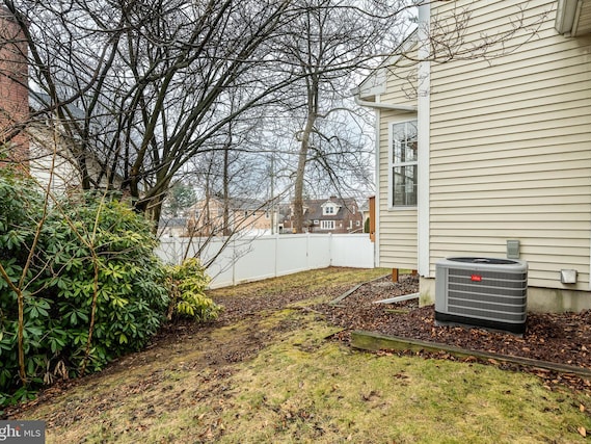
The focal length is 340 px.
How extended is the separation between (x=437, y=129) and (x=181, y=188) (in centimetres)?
465

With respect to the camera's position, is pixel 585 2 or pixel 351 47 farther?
pixel 351 47

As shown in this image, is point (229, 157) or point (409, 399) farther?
point (229, 157)

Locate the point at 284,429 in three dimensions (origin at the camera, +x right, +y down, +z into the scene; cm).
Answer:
(-8, 142, 233)

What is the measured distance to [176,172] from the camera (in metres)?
5.43

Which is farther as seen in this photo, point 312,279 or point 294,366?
point 312,279

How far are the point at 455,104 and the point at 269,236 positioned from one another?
23.3 feet

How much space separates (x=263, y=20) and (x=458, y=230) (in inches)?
148

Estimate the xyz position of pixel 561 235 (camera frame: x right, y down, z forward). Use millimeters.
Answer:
(3076, 157, 3833)

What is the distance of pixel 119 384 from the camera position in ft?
10.9

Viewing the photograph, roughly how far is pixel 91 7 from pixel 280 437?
4.81 m

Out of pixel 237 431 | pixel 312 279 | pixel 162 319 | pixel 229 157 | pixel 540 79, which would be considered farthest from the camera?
pixel 312 279

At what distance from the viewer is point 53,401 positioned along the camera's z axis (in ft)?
10.2

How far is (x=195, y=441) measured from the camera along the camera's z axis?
90.9 inches

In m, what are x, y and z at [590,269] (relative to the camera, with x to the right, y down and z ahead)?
(3.26, 0.53, 3.65)

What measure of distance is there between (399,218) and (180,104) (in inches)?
166

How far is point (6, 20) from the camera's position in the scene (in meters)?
3.98

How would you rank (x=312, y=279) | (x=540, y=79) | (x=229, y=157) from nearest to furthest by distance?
(x=540, y=79), (x=229, y=157), (x=312, y=279)

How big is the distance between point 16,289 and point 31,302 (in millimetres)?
310

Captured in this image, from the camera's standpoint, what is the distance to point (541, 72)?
3.98 meters

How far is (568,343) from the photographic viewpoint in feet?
9.85

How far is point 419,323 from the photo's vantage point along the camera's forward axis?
12.7ft

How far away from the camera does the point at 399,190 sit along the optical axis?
19.1 ft
